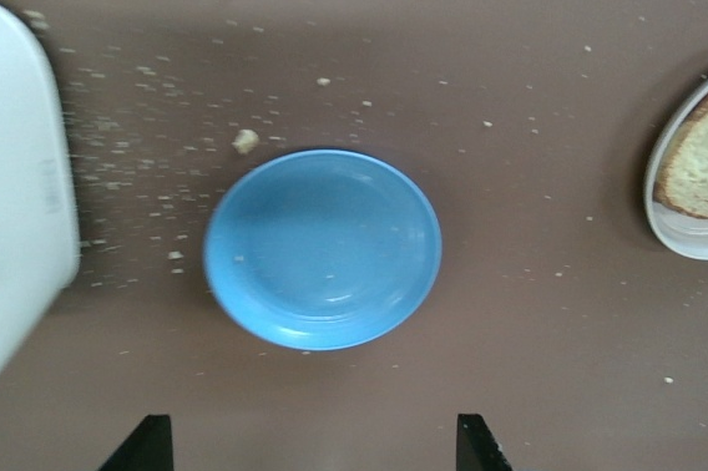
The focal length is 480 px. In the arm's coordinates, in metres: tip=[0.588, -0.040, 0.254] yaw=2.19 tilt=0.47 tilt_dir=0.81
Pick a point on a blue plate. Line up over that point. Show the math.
Blue plate: at (324, 242)
Going straight down, the gripper lands at: (300, 160)
Error right in the picture ≈ 0.015 m
Error up in the picture ≈ -0.082 m
Picture right, in the arm's axes = (cos(yaw), sin(yaw)) = (cos(2.19), sin(2.19)) = (-0.580, 0.814)
Picture up, in the arm's axes = (-sin(yaw), cos(yaw)) = (-0.814, -0.580)
Move = error right * picture right + error up * picture up = 0.015 * (-0.580, 0.814) + (-0.082) * (-0.814, -0.580) = (0.058, 0.060) m
Goal = tip + move = (0.588, -0.040) + (0.058, 0.060) = (0.646, 0.020) m
Distance to move = sqrt(0.058^2 + 0.060^2) = 0.083 m
Lined up to begin with (within 0.02 m)? 0.083 >= 0.02, so no
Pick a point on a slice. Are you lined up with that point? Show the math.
Slice: at (698, 180)
Going straight down, the gripper lands at: (300, 160)
Error right in the picture ≈ 0.355 m
Error up in the picture ≈ -0.045 m
Picture right, in the arm's axes = (cos(yaw), sin(yaw)) = (cos(2.19), sin(2.19)) = (-0.580, 0.814)
Picture up, in the arm's axes = (-sin(yaw), cos(yaw)) = (-0.814, -0.580)
Move = error right * picture right + error up * picture up = 0.355 * (-0.580, 0.814) + (-0.045) * (-0.814, -0.580) = (-0.169, 0.315) m
Goal = tip + move = (0.588, -0.040) + (-0.169, 0.315) = (0.419, 0.275) m
Distance to move = sqrt((-0.169)^2 + 0.315^2) = 0.357 m
Lined up (within 0.02 m)? 0.357 >= 0.02, so no
